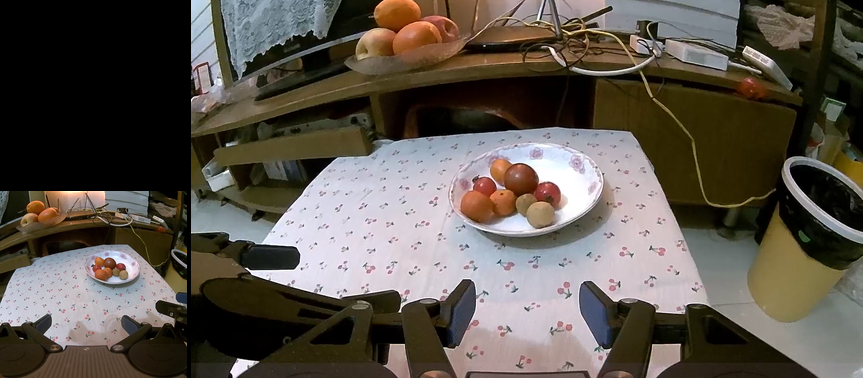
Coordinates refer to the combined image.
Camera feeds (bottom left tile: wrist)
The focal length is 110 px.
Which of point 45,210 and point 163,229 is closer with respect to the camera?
point 45,210

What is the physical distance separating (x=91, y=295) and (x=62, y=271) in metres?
0.148

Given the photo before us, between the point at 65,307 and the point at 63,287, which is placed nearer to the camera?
the point at 65,307

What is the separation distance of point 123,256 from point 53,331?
1.100ft

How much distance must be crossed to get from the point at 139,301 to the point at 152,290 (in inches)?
2.55

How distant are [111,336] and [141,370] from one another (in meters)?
0.181

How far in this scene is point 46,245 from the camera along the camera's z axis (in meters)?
0.465

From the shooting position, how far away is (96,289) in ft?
0.986

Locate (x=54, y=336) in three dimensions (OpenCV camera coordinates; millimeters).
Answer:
(-83, 112, 201)

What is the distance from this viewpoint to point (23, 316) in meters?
0.230

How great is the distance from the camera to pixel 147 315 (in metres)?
0.232

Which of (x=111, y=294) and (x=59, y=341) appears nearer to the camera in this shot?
(x=59, y=341)

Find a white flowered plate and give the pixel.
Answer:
(131, 275)

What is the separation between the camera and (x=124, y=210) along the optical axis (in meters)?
0.507

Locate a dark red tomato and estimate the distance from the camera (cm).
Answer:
[110,263], 32.6 cm

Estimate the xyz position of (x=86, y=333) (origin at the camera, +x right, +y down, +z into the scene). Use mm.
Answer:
(-14, 103, 211)

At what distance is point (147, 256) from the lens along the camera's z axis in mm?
568

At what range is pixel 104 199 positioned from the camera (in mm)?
592

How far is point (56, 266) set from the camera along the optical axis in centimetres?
38.9
